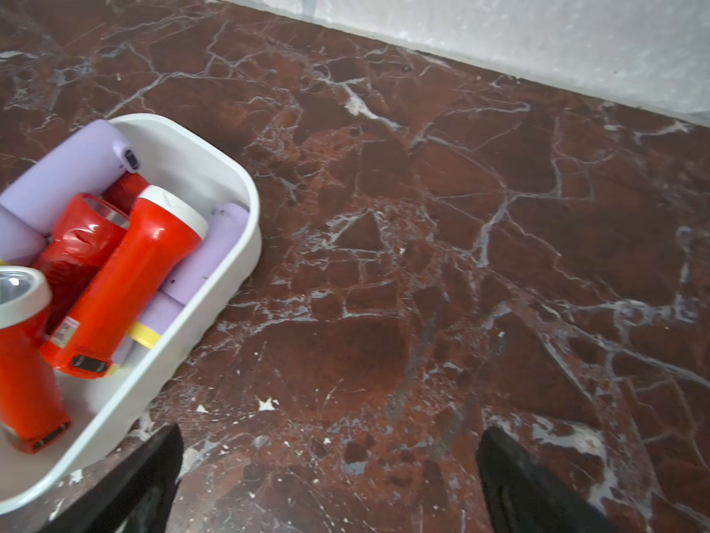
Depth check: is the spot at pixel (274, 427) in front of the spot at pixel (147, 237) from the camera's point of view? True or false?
false
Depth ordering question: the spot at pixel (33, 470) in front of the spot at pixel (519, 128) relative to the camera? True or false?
true
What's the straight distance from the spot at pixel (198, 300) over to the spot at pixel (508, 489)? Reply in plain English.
The vector from the spot at pixel (198, 300) to the spot at pixel (508, 489) has a length of 7.0 inches.
